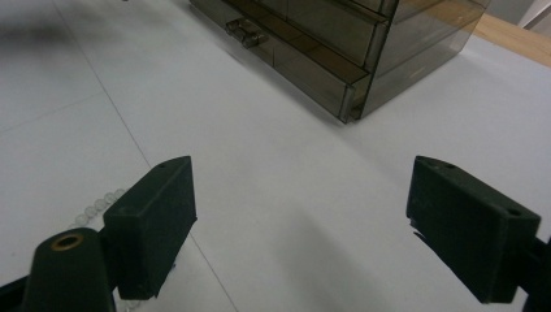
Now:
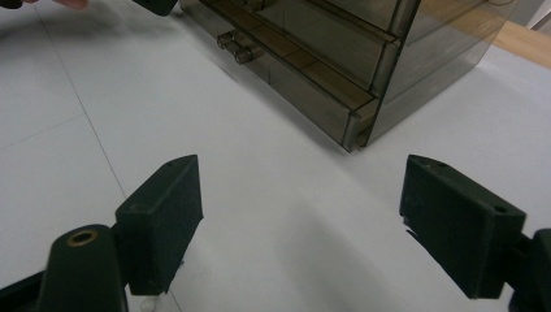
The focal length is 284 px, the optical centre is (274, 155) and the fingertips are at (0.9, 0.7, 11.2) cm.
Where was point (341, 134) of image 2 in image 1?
[338, 107]
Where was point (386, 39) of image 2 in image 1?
[377, 19]
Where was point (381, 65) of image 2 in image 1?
[373, 44]
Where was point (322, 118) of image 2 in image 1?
[322, 95]
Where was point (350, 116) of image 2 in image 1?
[346, 89]
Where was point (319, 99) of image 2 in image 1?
[318, 77]
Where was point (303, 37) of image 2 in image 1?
[305, 22]
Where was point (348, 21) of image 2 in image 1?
[345, 5]
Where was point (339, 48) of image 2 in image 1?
[337, 30]
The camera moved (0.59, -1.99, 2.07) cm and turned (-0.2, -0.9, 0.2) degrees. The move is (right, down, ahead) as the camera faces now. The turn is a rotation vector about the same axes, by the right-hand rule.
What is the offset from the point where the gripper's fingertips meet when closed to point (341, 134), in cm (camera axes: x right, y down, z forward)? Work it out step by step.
Same point in image 1: (338, 107)
Lens distortion: small
Without the rotation = (338, 107) rotated by (0.2, 0.9, -0.2) degrees = (343, 106)
Shift in y = 106 - 134 = -28 px
Pixels from centre = 106 - 155 = -49 px
Depth = (focal length × move down - pixels from centre × move ahead) / shift = (284 × (-1.99) - (-49) × 2.07) / (-28) = (-565.16 - (-101.43)) / (-28) = -463.73 / (-28) = 16.6 cm
Right of the camera = (x - centre x) × depth / focal length = (341 - 274) × 16.6 / 284 = 3.9 cm
Down from the camera = (y - centre y) × depth / focal length = (134 - 155) × 16.6 / 284 = -1.2 cm
Offset = (right, down, depth) - fingertips = (3.9, -1.2, 16.6) - (0.9, 0.7, 11.2) = (3.0, -1.9, 5.4) cm
Would closing now pinch that exact spot? no
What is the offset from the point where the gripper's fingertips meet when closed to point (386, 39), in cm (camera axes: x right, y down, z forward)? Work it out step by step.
Same point in image 1: (377, 19)
Lens distortion: small, but there's too little parallax to triangulate reliably
Estimated depth ≈ 12.3 cm
Right of the camera = (x - centre x) × depth / focal length = (386 - 274) × 12.3 / 284 = 4.9 cm
Down from the camera = (y - centre y) × depth / focal length = (39 - 155) × 12.3 / 284 = -5.0 cm
Offset = (right, down, depth) - fingertips = (4.9, -5.0, 12.3) - (0.9, 0.7, 11.2) = (4.0, -5.7, 1.1) cm
Would closing now pinch that exact spot? no
